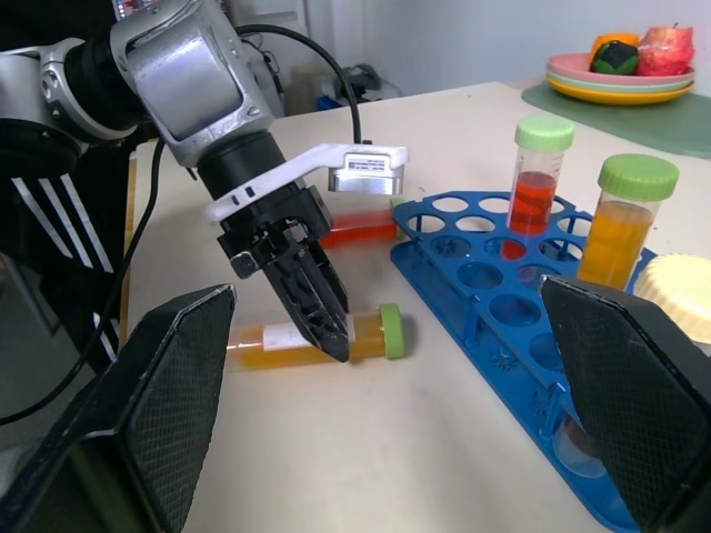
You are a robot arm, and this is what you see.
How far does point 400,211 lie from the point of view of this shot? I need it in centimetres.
34.0 centimeters
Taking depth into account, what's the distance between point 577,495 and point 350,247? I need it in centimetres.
24.1 centimeters
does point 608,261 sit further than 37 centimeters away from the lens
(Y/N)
N
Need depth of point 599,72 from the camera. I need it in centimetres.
63.3 centimeters
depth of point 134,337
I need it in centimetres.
6.9 centimeters
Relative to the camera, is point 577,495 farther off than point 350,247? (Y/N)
N
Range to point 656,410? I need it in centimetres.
6.4 centimeters
